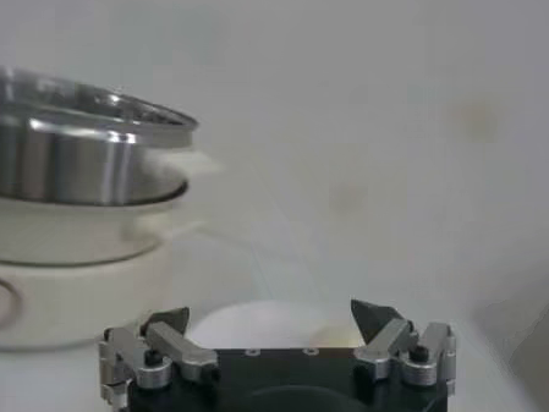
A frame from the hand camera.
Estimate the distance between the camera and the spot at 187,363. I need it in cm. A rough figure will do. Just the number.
15
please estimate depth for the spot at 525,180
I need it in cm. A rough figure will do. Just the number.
63
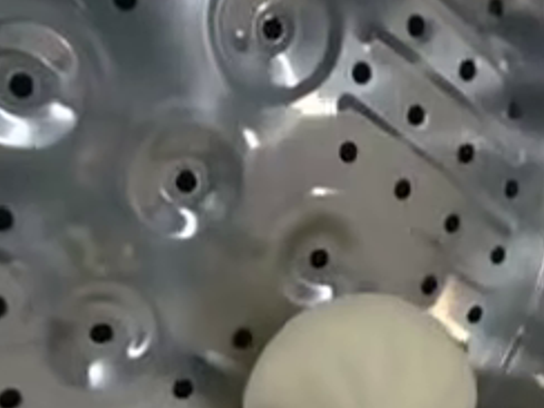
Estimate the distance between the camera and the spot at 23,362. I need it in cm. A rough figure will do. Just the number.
21
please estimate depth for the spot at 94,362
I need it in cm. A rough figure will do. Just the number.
22
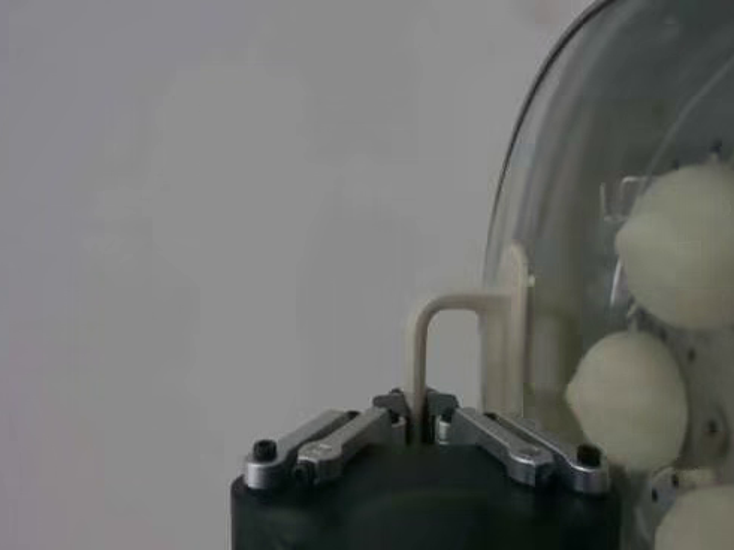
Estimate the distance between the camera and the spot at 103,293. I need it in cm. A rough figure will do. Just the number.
49
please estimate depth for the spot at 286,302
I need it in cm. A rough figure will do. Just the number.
49
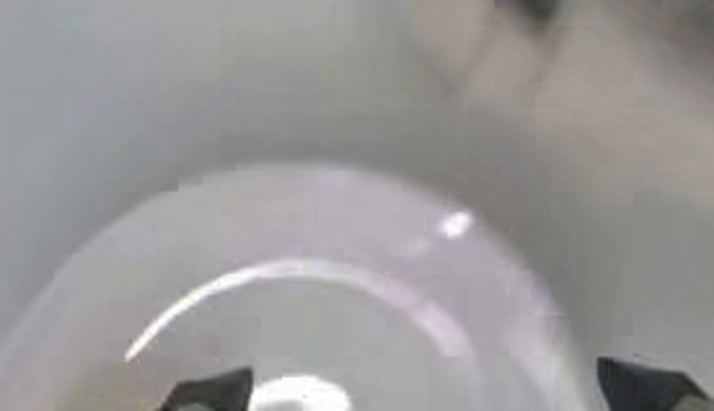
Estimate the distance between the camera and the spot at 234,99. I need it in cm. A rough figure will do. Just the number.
44
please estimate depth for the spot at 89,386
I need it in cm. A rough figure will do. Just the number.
42
